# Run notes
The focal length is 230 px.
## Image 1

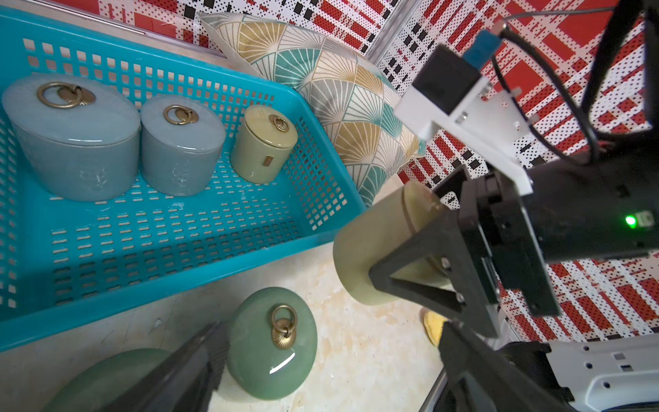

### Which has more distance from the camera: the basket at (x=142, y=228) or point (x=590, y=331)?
Point (x=590, y=331), by depth.

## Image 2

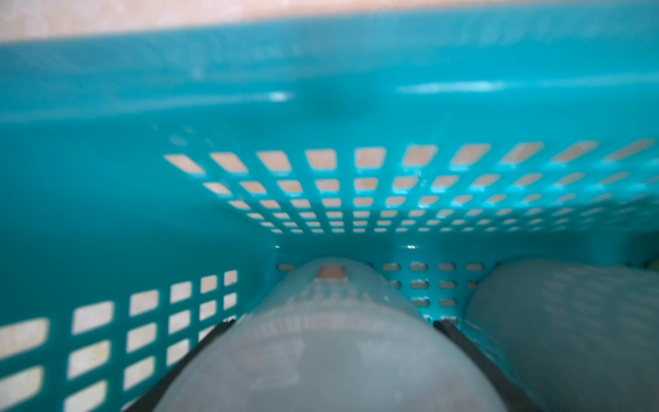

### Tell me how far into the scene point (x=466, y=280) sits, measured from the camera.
It's 125 mm away.

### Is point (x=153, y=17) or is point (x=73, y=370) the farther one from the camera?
Point (x=153, y=17), by depth.

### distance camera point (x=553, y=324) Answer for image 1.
Depth: 559 mm.

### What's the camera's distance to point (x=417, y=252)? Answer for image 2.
Roughly 128 mm from the viewpoint.

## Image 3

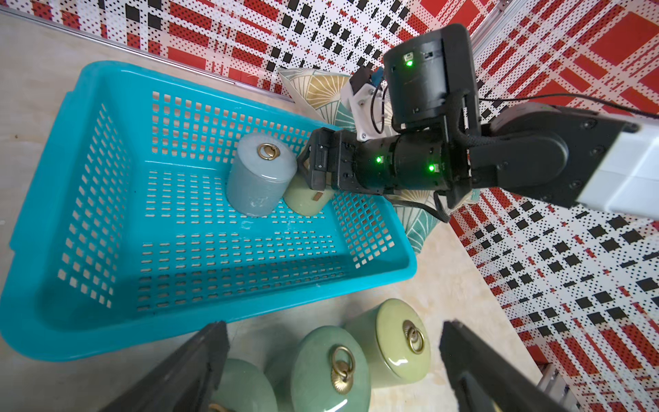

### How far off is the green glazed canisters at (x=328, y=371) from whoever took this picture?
The green glazed canisters at (x=328, y=371) sits about 195 mm away.

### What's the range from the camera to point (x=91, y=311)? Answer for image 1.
130 mm.

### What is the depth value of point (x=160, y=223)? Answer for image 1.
It's 268 mm away.

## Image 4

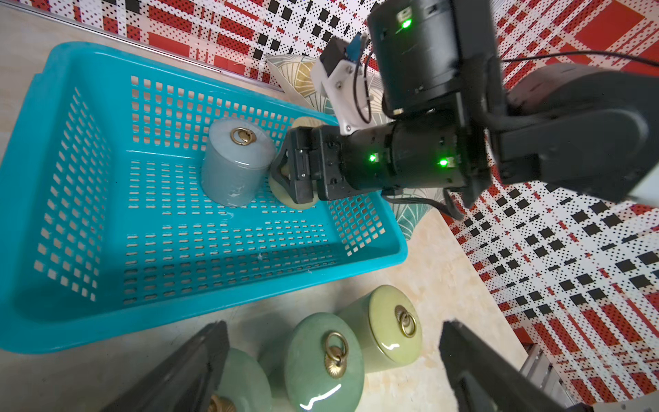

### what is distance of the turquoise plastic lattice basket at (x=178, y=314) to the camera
Somewhere near 147 mm.

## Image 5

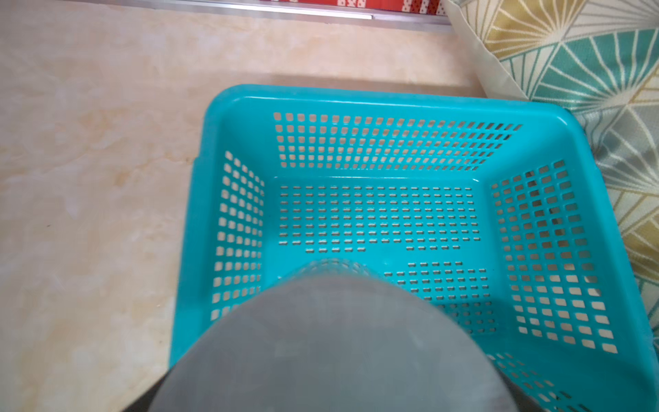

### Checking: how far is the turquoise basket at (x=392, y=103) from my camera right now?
I'd estimate 205 mm.

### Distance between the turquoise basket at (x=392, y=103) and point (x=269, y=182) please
About 158 mm apart.

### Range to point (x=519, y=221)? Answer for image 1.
Roughly 111 mm from the viewpoint.

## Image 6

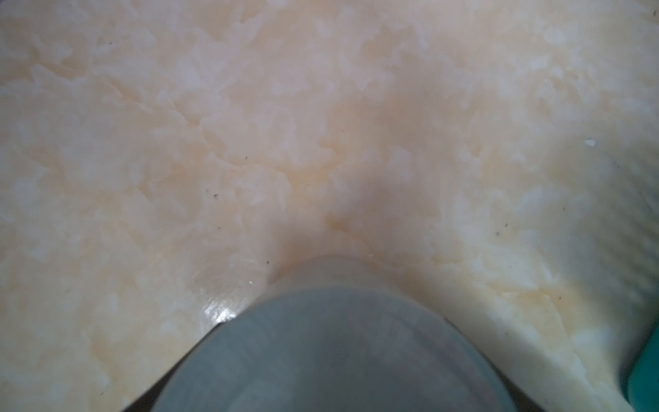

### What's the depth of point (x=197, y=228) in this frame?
I'd say 127 mm.

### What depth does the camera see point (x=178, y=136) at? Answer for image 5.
Roughly 280 mm from the viewpoint.

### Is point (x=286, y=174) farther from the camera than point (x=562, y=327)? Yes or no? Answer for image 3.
No.

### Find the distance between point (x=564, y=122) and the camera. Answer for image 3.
149 mm from the camera.

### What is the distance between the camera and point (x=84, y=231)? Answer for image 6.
It's roughly 124 mm from the lens.

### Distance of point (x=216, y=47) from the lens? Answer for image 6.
136 mm.

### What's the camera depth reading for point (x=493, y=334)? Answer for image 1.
125 mm or so.

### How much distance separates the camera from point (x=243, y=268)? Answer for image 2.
Estimated at 117 mm.

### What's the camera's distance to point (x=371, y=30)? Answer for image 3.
It's 583 mm away.

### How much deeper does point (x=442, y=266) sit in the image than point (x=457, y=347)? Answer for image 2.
Point (x=442, y=266) sits 54 mm further back.

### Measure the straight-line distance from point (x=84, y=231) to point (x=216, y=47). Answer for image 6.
Looks like 120 mm.

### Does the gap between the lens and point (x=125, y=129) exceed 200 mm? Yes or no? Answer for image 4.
Yes.

